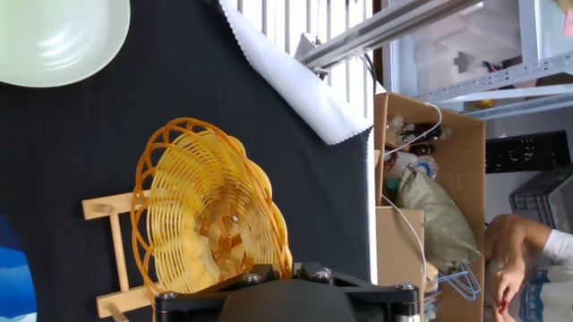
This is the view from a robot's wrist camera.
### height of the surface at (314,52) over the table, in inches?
1.4

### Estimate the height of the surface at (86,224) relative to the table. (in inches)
0.0

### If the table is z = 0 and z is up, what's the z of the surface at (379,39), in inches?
6.0

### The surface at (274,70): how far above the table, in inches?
1.0

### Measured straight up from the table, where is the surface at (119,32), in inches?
0.9

